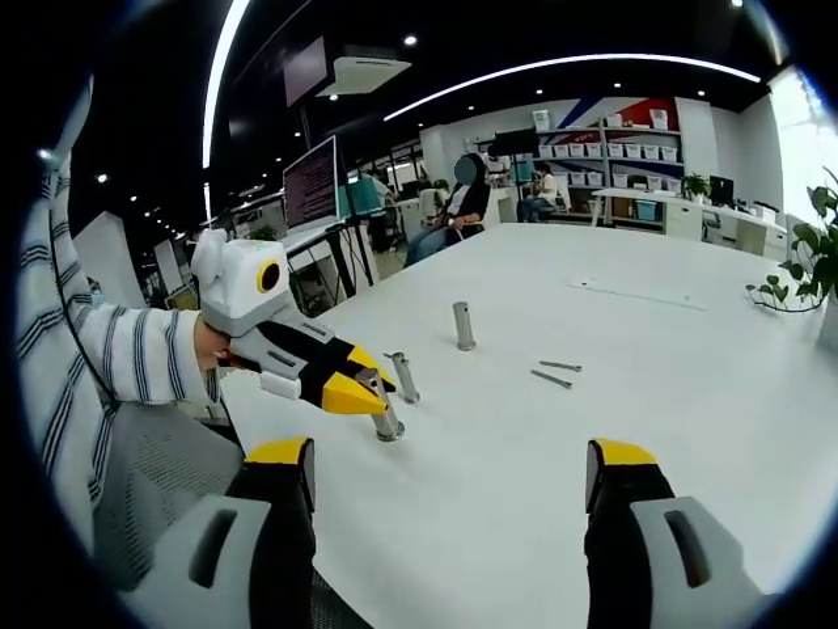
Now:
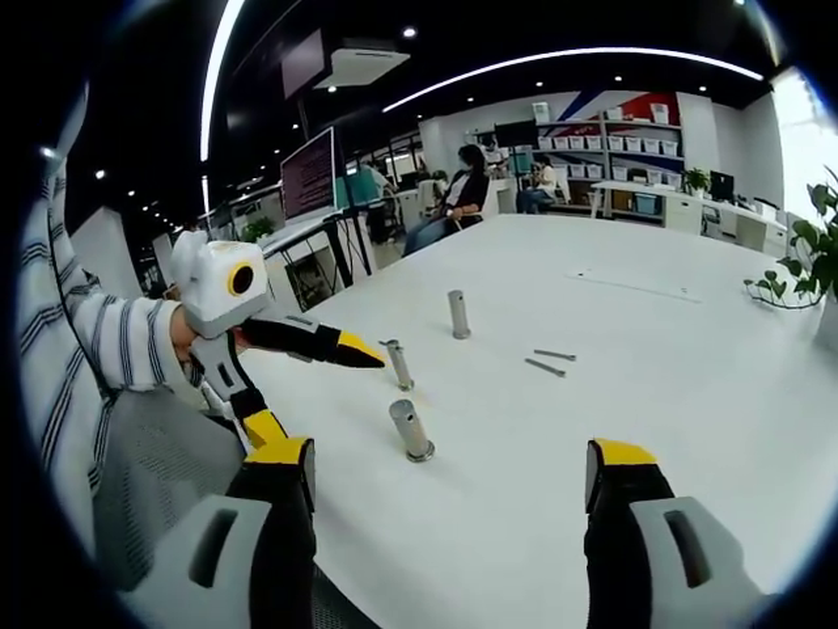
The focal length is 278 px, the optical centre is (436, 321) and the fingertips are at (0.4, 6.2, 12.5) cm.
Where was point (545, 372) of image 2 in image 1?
[551, 383]
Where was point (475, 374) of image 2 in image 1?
[481, 385]
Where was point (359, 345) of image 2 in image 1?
[365, 360]
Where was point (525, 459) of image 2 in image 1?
[530, 469]
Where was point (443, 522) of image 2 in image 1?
[446, 528]
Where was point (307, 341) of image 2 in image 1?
[318, 353]
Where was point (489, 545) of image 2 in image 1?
[491, 552]
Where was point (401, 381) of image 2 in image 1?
[406, 394]
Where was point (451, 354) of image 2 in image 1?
[456, 366]
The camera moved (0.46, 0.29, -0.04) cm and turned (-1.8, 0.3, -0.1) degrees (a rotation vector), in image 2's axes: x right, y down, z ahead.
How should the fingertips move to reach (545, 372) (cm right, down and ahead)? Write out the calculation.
Match in image 1: (551, 383)
Lens distortion: small
With the camera's turn undone = (551, 383) rotated by (1.8, -0.3, 0.1) degrees = (548, 374)
Disparity in x = 548 - 545 = 3 px, too small to triangulate
Depth ≈ 29.1 cm
Right of the camera ≈ 12.2 cm
Down from the camera ≈ 5.7 cm
Offset = (right, down, depth) - fingertips = (12.2, 5.7, 29.1) - (0.4, 6.2, 12.5) = (11.8, -0.5, 16.6) cm
Would the fingertips close on that exact spot? no
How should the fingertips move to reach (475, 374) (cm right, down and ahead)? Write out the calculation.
Match in image 1: (481, 385)
Lens distortion: small
With the camera's turn undone = (481, 385) rotated by (1.8, -0.3, 0.1) degrees = (479, 376)
Disparity in x = 479 - 475 = 4 px, too small to triangulate
Depth ≈ 31.4 cm
Right of the camera ≈ 4.6 cm
Down from the camera ≈ 6.1 cm
Offset = (right, down, depth) - fingertips = (4.6, 6.1, 31.4) - (0.4, 6.2, 12.5) = (4.2, -0.1, 18.9) cm
Would the fingertips close on that exact spot? no
